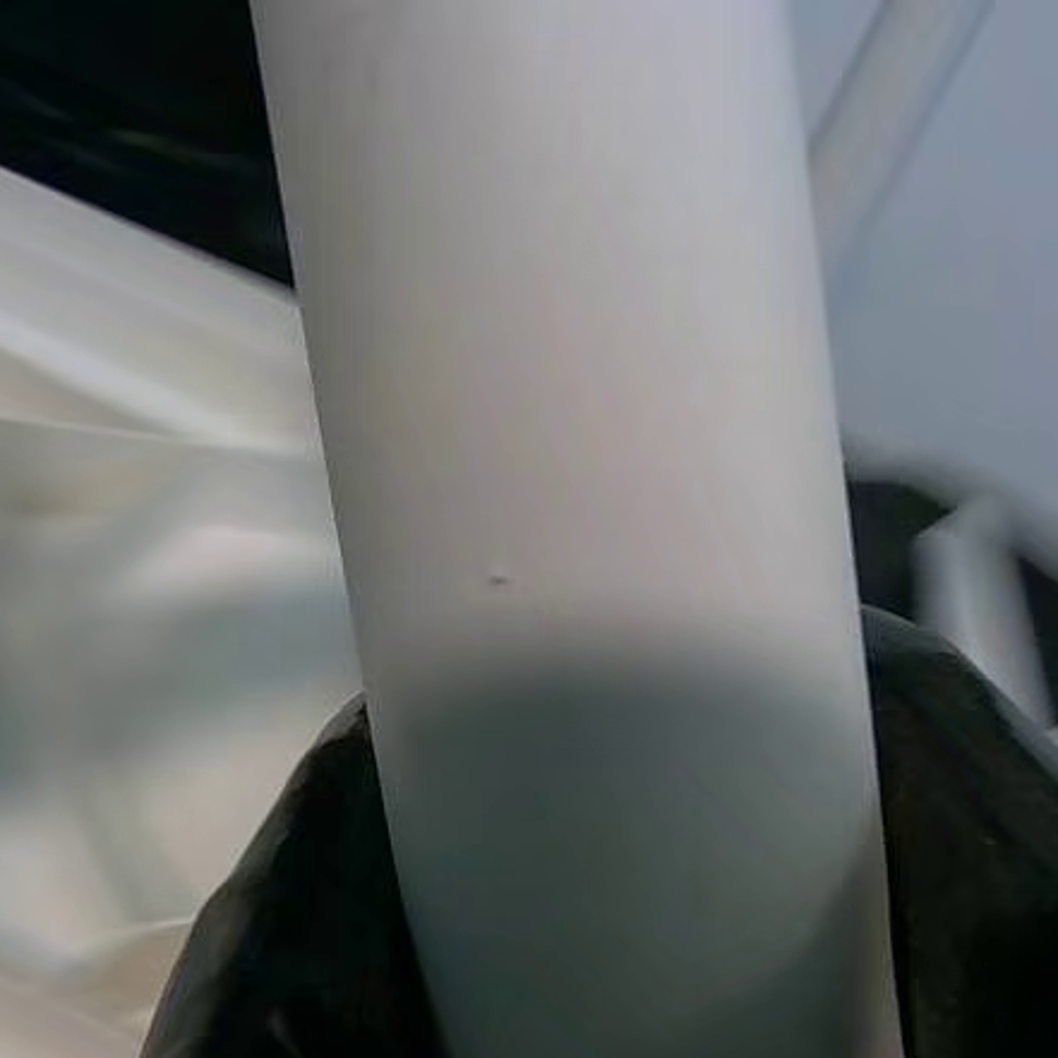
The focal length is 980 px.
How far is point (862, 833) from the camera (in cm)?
6.6
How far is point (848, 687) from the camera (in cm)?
6.5
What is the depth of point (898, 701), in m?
0.067
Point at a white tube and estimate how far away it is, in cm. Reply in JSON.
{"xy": [548, 214], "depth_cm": 5.7}
